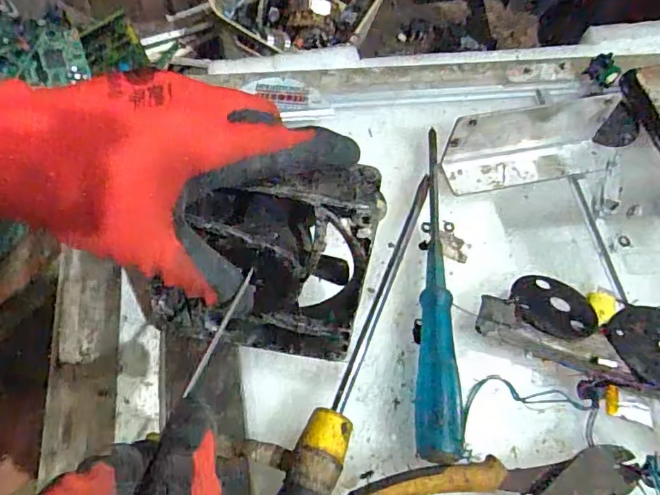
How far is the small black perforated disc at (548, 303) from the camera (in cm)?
34.6
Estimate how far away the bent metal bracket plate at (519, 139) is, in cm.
40.0
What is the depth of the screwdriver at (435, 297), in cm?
35.5
